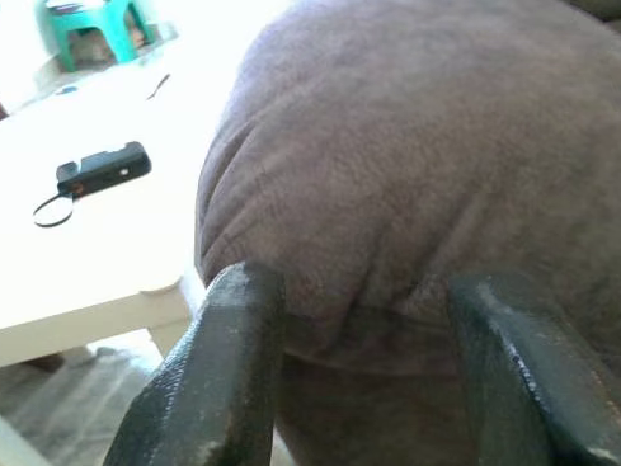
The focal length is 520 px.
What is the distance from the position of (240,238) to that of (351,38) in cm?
9.8

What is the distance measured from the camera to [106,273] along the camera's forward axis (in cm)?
49.7

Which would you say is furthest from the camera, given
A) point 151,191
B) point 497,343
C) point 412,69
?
point 151,191

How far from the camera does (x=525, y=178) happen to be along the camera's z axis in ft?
0.487

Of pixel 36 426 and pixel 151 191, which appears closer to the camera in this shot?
pixel 151 191

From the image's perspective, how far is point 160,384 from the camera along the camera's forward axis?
63mm

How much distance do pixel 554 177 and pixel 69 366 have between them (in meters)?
0.912

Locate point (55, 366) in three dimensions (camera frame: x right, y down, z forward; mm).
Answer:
(-438, 229, 884)

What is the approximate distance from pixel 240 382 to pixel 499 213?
10.9 cm

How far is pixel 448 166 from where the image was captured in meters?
0.150

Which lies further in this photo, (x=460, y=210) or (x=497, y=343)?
(x=460, y=210)

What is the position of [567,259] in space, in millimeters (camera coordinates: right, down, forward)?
(75, 8, 148)

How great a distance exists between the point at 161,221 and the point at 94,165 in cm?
16.0

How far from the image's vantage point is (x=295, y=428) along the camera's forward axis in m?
0.262

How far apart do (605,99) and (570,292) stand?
0.066 metres

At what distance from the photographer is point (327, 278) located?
15.4cm

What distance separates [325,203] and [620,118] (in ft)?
0.323

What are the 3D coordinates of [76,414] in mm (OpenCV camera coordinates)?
(-366, 285, 803)

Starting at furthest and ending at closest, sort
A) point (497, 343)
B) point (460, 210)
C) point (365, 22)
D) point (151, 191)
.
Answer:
1. point (151, 191)
2. point (365, 22)
3. point (460, 210)
4. point (497, 343)

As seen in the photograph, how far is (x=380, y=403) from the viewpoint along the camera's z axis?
0.245 m

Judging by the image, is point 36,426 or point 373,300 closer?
point 373,300

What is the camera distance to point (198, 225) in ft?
0.697

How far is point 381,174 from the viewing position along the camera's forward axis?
0.498 ft
